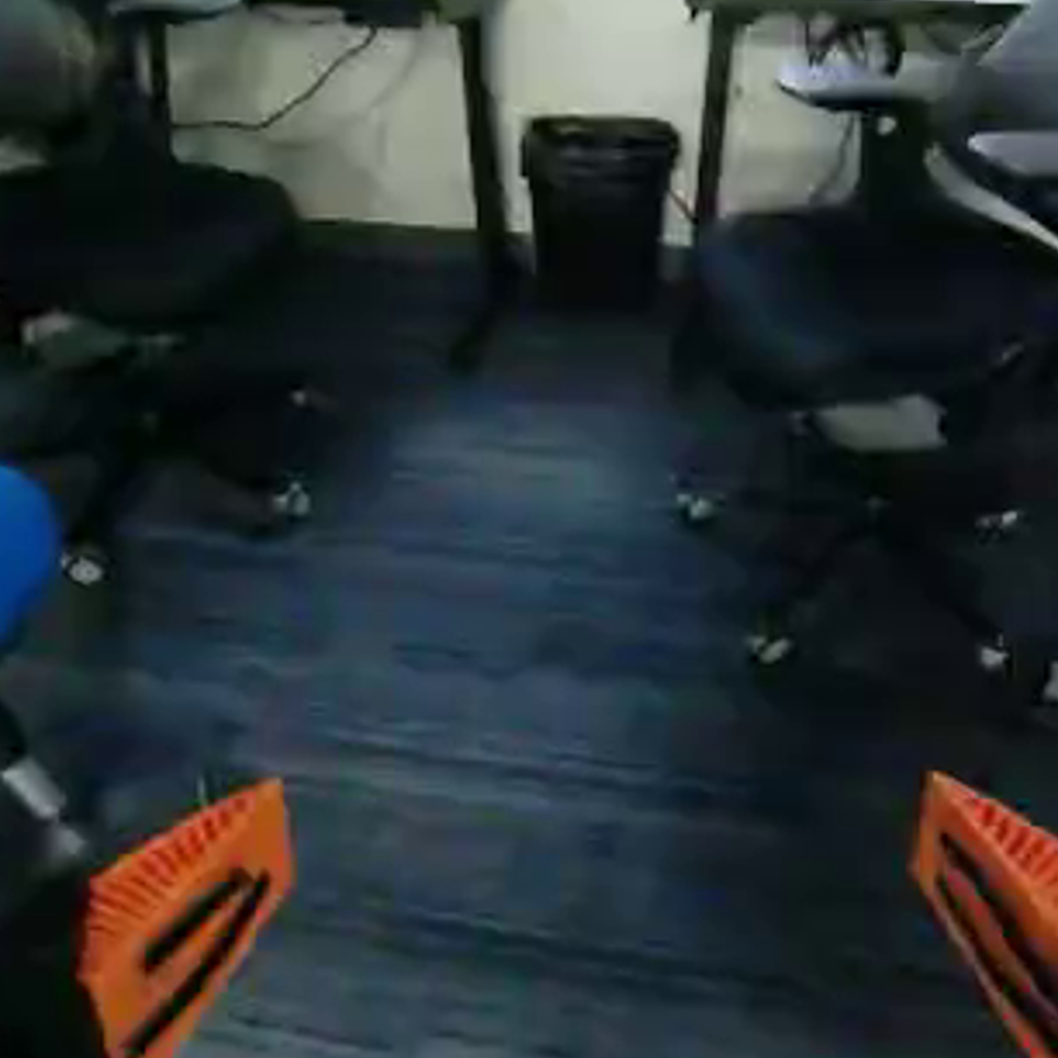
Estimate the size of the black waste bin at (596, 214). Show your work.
Actual size ~ 31.3 cm
Edge pixels: (534, 214), (662, 214)
Apparent size = 662 - 534 = 128 px
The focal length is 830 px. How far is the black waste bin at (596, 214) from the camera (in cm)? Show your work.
Depth = focal length * actual size / apparent size = 830 * 31.3 / 128 = 203.0 cm
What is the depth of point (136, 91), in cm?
140.5
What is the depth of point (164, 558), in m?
1.517
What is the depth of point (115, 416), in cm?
162.6
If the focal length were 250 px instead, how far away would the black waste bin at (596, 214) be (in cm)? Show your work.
Depth = focal length * actual size / apparent size = 250 * 31.3 / 128 = 61.1 cm
